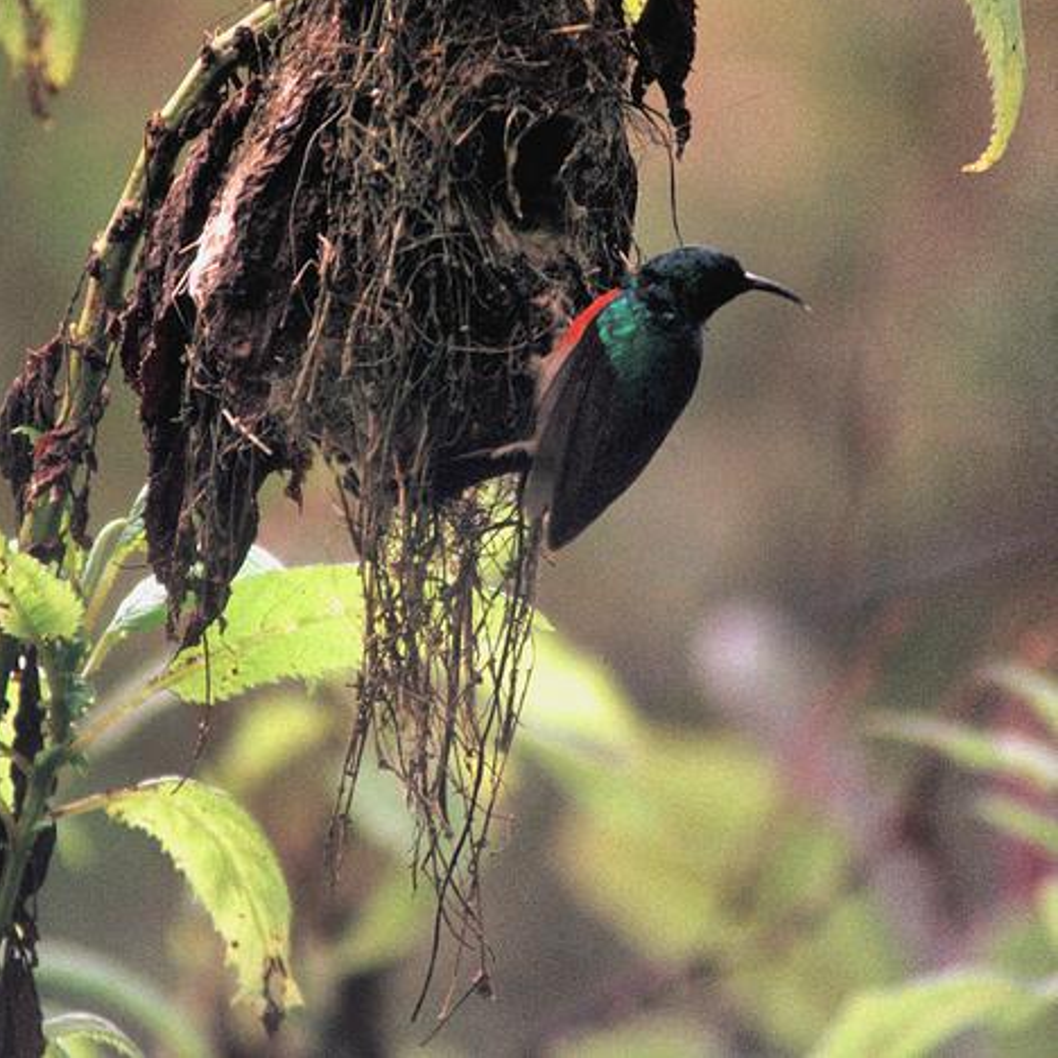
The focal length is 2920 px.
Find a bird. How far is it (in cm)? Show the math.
Pixel: (616, 385)
Edges: (525, 512), (715, 254)
Span in pixels = √((715 - 525)² + (512 - 254)²) = 320 px
Real span ≈ 8.4 cm
Depth = focal length · real span / span in pixels = 2920 · 8.4 / 320 = 76.7 cm
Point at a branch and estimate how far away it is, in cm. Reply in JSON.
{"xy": [48, 539], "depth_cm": 71.7}
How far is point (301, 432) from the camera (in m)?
0.722
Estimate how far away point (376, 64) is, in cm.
71.2
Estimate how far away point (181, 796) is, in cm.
73.3
